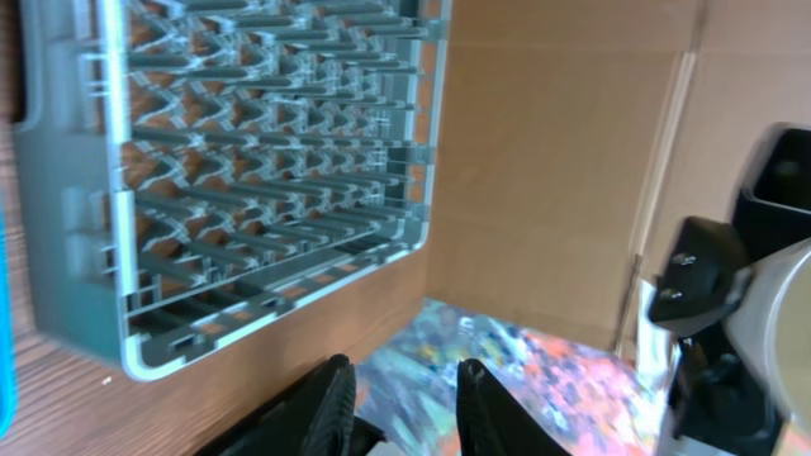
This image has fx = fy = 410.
To line the gripper up with the grey rack at (226, 133), it needs to move 7 inches left.
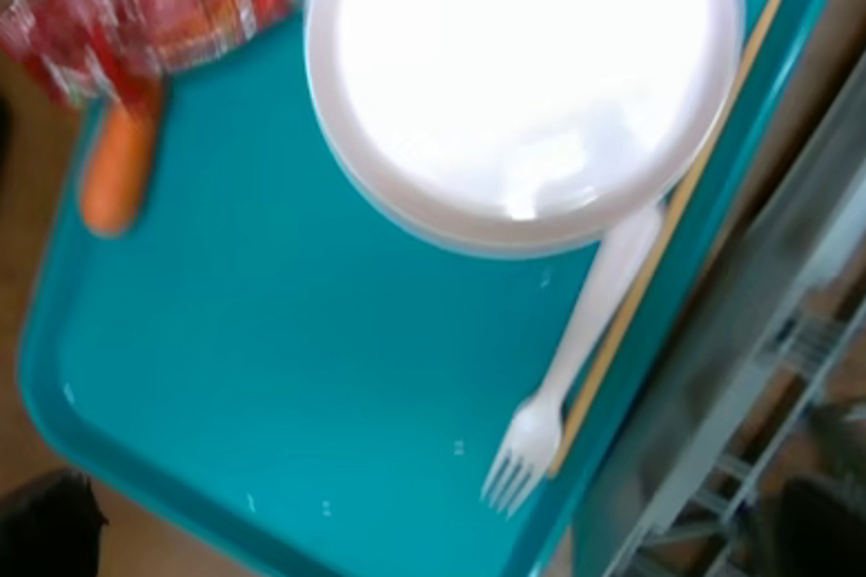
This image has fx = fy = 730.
To line the gripper up with the red wrapper at (141, 16), it needs to move 5 inches left.
